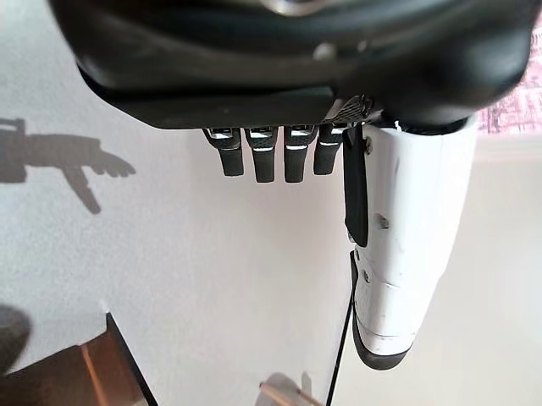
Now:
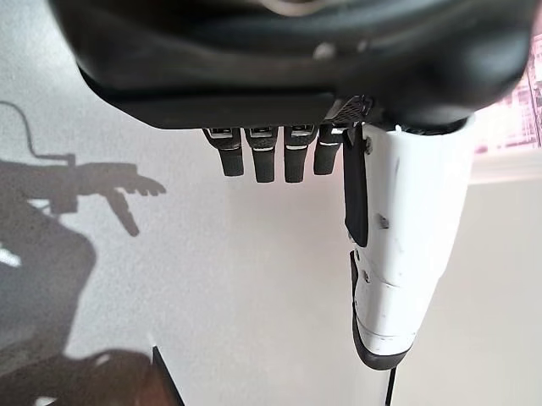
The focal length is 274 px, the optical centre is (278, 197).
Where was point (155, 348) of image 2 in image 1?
[108, 314]
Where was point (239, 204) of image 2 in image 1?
[201, 172]
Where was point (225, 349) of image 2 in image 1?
[184, 316]
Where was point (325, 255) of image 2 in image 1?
[289, 227]
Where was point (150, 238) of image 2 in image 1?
[101, 202]
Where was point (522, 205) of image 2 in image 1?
[473, 186]
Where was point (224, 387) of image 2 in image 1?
[183, 351]
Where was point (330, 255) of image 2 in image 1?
[294, 228]
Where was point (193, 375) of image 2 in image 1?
[150, 341]
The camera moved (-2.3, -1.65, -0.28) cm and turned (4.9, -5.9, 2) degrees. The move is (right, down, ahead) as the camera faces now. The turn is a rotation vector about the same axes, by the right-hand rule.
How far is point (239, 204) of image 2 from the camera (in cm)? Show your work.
Match in image 1: (201, 172)
Lens distortion: small
Without the rotation = (201, 172) rotated by (-4.9, 5.9, -2) degrees = (231, 198)
Disparity in x = 231 − 239 = -8 px, too small to triangulate
Depth by eye ≈ 76.3 cm
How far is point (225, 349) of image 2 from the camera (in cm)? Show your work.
Match in image 1: (184, 316)
Lens distortion: small
Without the rotation = (184, 316) rotated by (-4.9, 5.9, -2) degrees = (216, 344)
Disparity in x = 216 − 225 = -9 px, too small to triangulate
Depth by eye ≈ 70.3 cm
